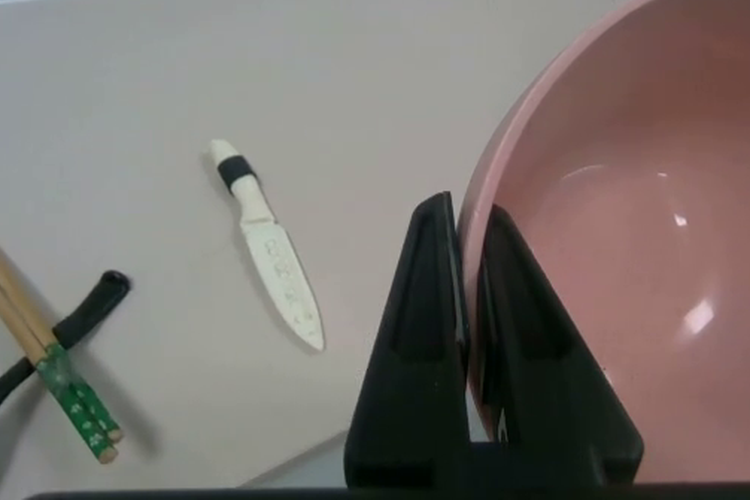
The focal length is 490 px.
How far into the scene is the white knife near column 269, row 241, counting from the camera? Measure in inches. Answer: 13.3 in
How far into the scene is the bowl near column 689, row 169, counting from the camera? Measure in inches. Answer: 6.4 in
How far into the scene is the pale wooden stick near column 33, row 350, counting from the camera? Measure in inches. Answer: 9.9 in
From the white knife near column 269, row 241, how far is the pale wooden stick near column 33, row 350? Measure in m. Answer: 0.140 m
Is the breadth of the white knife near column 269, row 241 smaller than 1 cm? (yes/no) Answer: No
